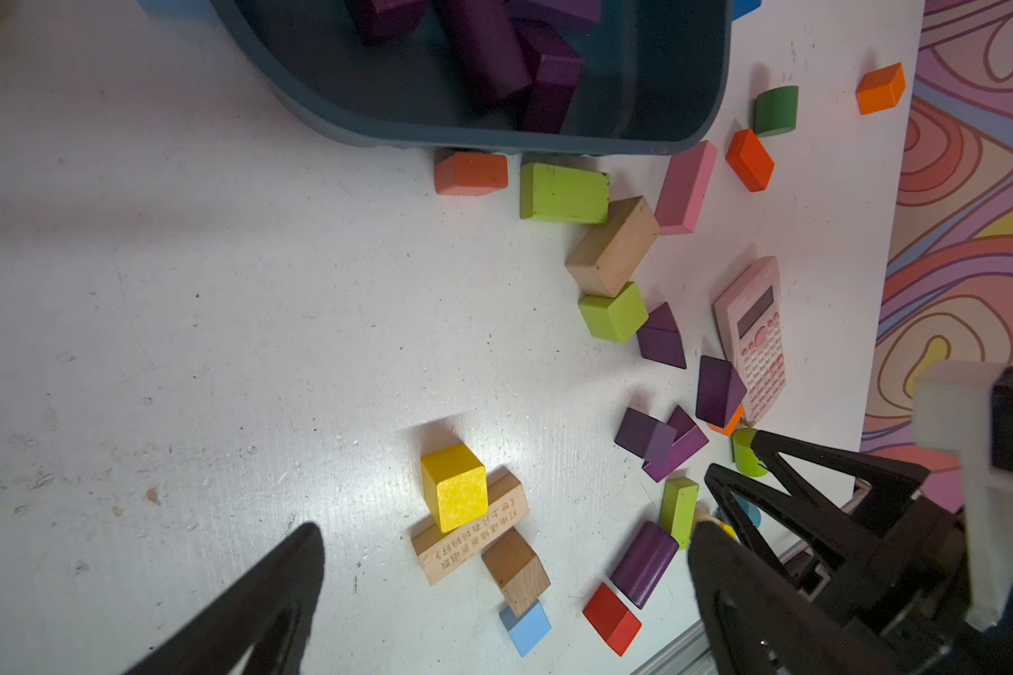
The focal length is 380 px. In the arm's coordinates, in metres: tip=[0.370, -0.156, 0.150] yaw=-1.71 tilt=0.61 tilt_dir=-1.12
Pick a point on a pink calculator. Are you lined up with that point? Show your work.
Pink calculator: at (745, 307)
Spot straight below the gripper: (384, 399)
Gap right in the picture: about 0.315 m
Gap up in the picture: about 0.036 m
Picture right, in the arm's axes = (cos(yaw), sin(yaw)) = (cos(-1.71), sin(-1.71)) = (-0.139, -0.990)
Picture up, in the arm's axes = (-sin(yaw), cos(yaw)) = (0.990, -0.139)
Move = gap right * picture right + gap up * picture up = 0.315 * (-0.139, -0.990) + 0.036 * (0.990, -0.139) = (-0.008, -0.317) m
Target = tip + move = (0.370, -0.156) + (-0.008, -0.317) = (0.362, -0.473) m
Length of the move = sqrt((-0.008)^2 + (-0.317)^2) = 0.317 m
Lined up (within 0.02 m)? 0.317 >= 0.02, so no
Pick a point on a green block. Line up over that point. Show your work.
Green block: at (561, 195)
Spot straight below the gripper: (384, 399)
Gap right in the picture: about 0.105 m
Gap up in the picture: about 0.108 m
Picture right, in the arm's axes = (cos(yaw), sin(yaw)) = (cos(-1.71), sin(-1.71)) = (-0.139, -0.990)
Picture up, in the arm's axes = (-sin(yaw), cos(yaw)) = (0.990, -0.139)
Move = gap right * picture right + gap up * picture up = 0.105 * (-0.139, -0.990) + 0.108 * (0.990, -0.139) = (0.092, -0.119) m
Target = tip + move = (0.370, -0.156) + (0.092, -0.119) = (0.462, -0.275) m
Length of the move = sqrt(0.092^2 + (-0.119)^2) = 0.150 m
Lined up before moving (within 0.02 m)? 0.150 >= 0.02, so no
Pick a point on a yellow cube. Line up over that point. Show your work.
Yellow cube: at (453, 472)
Spot straight below the gripper: (384, 399)
Gap right in the picture: about 0.030 m
Gap up in the picture: about -0.037 m
Picture right, in the arm's axes = (cos(yaw), sin(yaw)) = (cos(-1.71), sin(-1.71)) = (-0.139, -0.990)
Picture up, in the arm's axes = (-sin(yaw), cos(yaw)) = (0.990, -0.139)
Move = gap right * picture right + gap up * picture up = 0.030 * (-0.139, -0.990) + (-0.037) * (0.990, -0.139) = (-0.041, -0.025) m
Target = tip + move = (0.370, -0.156) + (-0.041, -0.025) = (0.329, -0.181) m
Length of the move = sqrt((-0.041)^2 + (-0.025)^2) = 0.048 m
Lined up before moving (within 0.02 m)? 0.048 >= 0.02, so no
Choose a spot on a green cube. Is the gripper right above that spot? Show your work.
Green cube: at (775, 104)
Spot straight below the gripper: (384, 399)
Gap right in the picture: about 0.323 m
Gap up in the picture: about 0.196 m
Picture right, in the arm's axes = (cos(yaw), sin(yaw)) = (cos(-1.71), sin(-1.71)) = (-0.139, -0.990)
Picture up, in the arm's axes = (-sin(yaw), cos(yaw)) = (0.990, -0.139)
Move = gap right * picture right + gap up * picture up = 0.323 * (-0.139, -0.990) + 0.196 * (0.990, -0.139) = (0.149, -0.347) m
Target = tip + move = (0.370, -0.156) + (0.149, -0.347) = (0.519, -0.503) m
Length of the move = sqrt(0.149^2 + (-0.347)^2) = 0.378 m
Lined up (within 0.02 m)? 0.378 >= 0.02, so no
